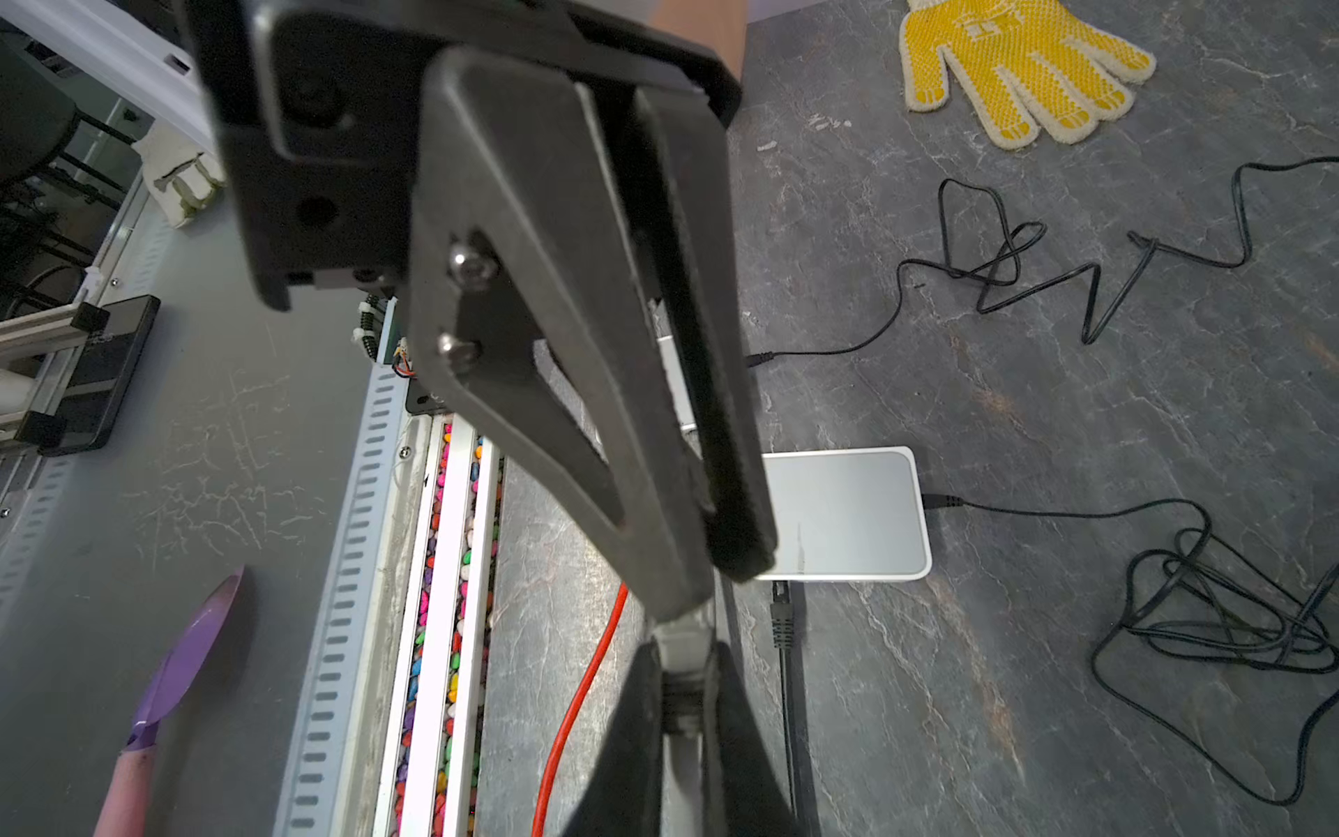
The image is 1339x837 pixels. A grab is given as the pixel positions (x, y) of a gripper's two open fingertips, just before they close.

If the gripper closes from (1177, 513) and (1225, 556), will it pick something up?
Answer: Yes

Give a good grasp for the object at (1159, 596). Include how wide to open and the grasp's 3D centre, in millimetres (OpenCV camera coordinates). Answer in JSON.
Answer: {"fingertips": [[1106, 659], [1202, 519]], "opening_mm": 89, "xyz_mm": [248, 90, 243]}

